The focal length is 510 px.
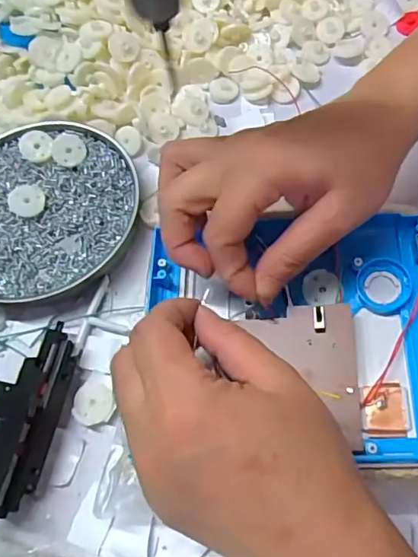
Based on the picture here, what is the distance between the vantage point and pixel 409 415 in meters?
0.256

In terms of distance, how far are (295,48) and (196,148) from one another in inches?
7.60

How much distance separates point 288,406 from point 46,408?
0.163 metres

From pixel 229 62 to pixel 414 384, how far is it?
279mm

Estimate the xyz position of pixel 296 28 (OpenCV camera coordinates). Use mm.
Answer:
(72, -206, 396)

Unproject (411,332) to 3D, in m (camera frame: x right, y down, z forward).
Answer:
(0.110, 0.029, 0.268)

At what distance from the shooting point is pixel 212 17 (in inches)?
15.58

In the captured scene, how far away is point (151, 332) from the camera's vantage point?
0.715ft

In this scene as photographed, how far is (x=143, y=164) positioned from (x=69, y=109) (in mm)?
67

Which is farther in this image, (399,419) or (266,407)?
(399,419)

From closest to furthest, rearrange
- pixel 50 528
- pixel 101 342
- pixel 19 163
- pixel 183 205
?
pixel 183 205 → pixel 50 528 → pixel 101 342 → pixel 19 163

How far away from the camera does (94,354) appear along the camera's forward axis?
0.329 m

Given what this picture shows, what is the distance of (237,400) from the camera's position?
0.197 m

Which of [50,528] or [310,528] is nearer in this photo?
[310,528]

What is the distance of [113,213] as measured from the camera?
1.183ft

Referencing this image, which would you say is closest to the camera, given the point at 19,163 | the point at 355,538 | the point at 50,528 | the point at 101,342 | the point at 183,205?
the point at 355,538

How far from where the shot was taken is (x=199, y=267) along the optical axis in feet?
0.877

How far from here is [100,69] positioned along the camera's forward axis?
389mm

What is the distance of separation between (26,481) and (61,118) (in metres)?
0.241

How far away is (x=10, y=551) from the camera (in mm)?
297

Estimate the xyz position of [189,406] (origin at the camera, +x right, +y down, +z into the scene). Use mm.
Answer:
(-7, 47, 194)

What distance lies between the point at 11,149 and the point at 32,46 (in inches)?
3.31
